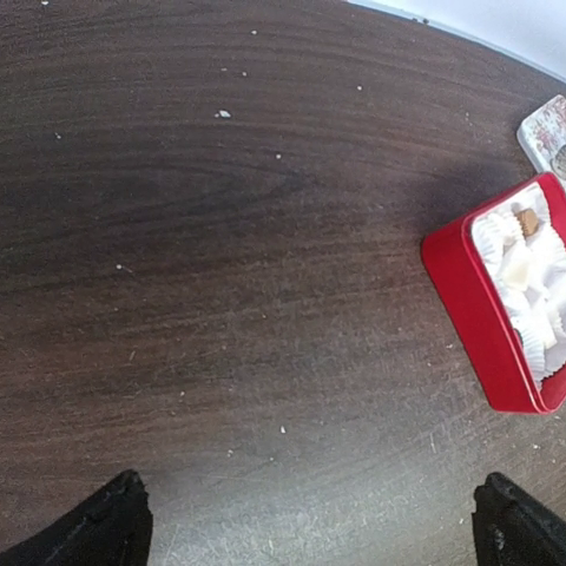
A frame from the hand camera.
**Question:** How much more forward travel do the fingers need to be level with the red box at [454, 264], in cm?
**Answer:** Approx. 21.8 cm.

**Question:** Could you work out how far sideways the hand needs to shift to line up with the red box at [454, 264], in cm?
**Answer:** 11.1 cm to the right.

